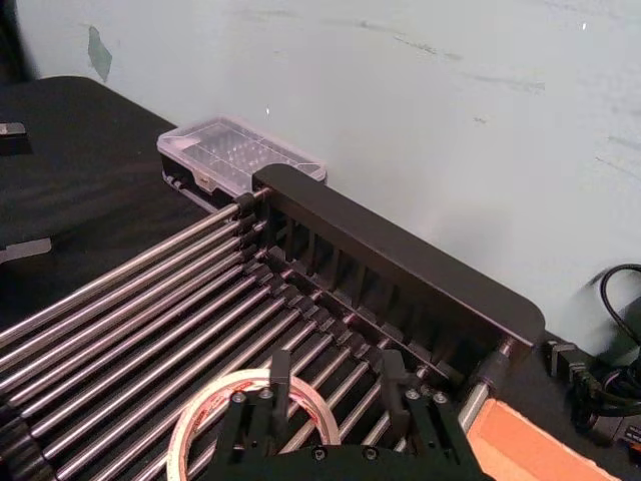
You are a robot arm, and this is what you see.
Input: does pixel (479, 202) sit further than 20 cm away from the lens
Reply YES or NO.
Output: YES.
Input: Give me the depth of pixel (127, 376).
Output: About 25.6 cm.
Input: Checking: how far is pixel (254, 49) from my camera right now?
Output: About 37.8 cm.
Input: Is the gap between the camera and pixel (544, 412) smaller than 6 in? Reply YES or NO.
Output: NO.
